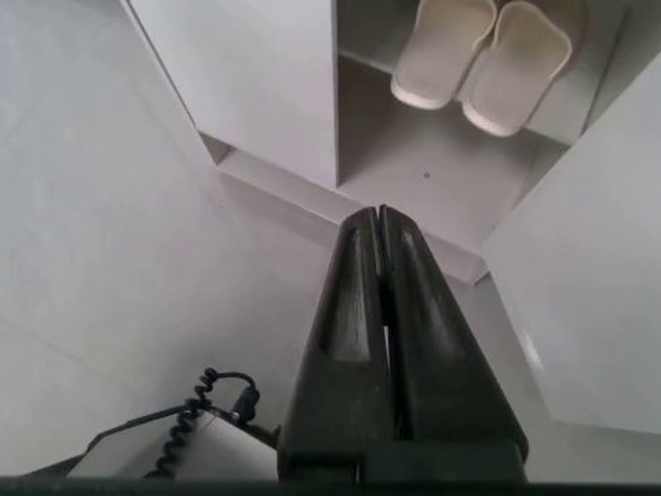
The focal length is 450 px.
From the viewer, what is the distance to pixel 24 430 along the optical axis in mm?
815

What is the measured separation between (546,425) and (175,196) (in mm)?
805

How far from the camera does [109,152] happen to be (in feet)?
3.110

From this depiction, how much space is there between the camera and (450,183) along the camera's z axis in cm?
73.7

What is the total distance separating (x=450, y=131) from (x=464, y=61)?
0.246 metres

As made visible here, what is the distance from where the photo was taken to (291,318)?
2.703ft

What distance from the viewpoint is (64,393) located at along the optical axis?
82.5cm

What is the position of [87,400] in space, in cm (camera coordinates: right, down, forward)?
(-43.7, 27.3, 81.9)

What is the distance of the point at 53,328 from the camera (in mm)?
858

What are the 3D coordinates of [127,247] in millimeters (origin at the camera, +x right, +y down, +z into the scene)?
(-394, -2, 883)

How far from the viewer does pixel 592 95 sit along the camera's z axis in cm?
49.9

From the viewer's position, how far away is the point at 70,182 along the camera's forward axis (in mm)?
931

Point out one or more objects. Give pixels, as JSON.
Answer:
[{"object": "white slippers", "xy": [514, 72]}]

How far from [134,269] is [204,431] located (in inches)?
16.20

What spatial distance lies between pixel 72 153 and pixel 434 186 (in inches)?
29.51
